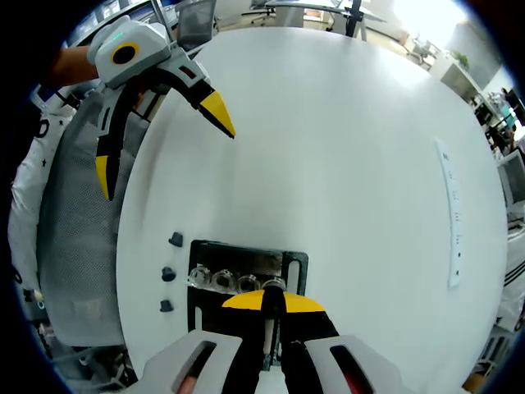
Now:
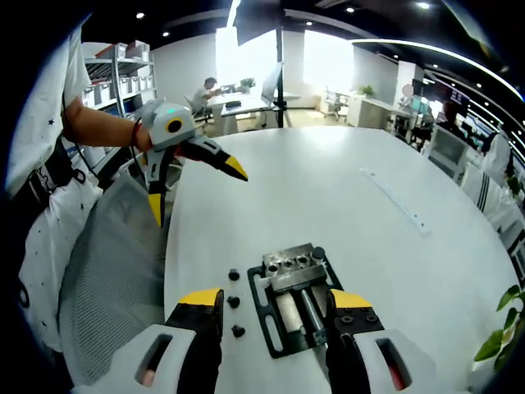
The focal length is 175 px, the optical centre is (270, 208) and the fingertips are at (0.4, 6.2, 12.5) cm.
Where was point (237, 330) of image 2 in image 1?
[166, 306]
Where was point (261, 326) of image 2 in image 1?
[187, 313]
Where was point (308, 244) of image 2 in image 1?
[277, 255]
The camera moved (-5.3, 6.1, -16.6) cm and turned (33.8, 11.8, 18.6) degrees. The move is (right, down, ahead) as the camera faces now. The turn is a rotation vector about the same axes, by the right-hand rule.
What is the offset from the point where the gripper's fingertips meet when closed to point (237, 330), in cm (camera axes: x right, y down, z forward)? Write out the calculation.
Match in image 1: (166, 306)
Lens distortion: too large to triangulate
Estimated depth ≈ 19.5 cm
Right of the camera ≈ -4.7 cm
Down from the camera ≈ 16.7 cm
Offset = (right, down, depth) - fingertips = (-4.7, 16.7, 19.5) - (0.4, 6.2, 12.5) = (-5.1, 10.5, 7.0) cm
Would closing now pinch that exact spot? no
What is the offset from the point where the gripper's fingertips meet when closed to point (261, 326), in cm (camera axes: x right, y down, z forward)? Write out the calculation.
Match in image 1: (187, 313)
Lens distortion: too large to triangulate
Estimated depth ≈ 20.9 cm
Right of the camera ≈ -1.4 cm
Down from the camera ≈ 16.8 cm
Offset = (right, down, depth) - fingertips = (-1.4, 16.8, 20.9) - (0.4, 6.2, 12.5) = (-1.8, 10.6, 8.4) cm
Would closing now pinch that exact spot? no
